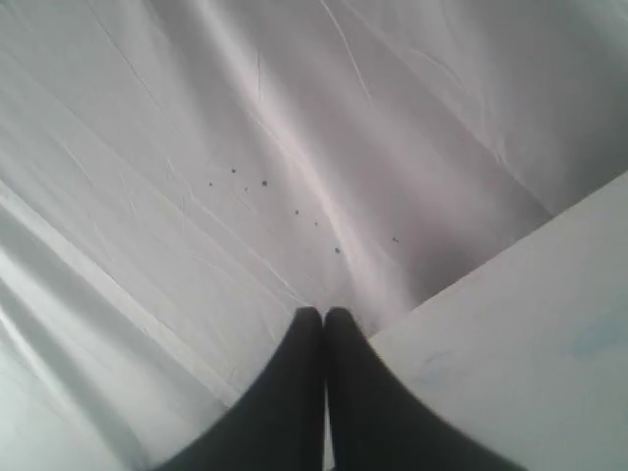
**Question:** Point to the white curtain, then give the depth in inches.
**Answer:** x=196, y=147, 36.7 inches

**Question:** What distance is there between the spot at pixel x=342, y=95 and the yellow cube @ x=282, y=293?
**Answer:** not in this picture

**Question:** The spot at pixel x=191, y=276 — depth?
**Answer:** 41.2 inches

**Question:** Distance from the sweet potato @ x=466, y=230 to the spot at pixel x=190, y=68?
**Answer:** not in the image

**Question:** Pick the farther one: the spot at pixel x=179, y=77 or the spot at pixel x=35, y=267.
**Answer:** the spot at pixel x=35, y=267

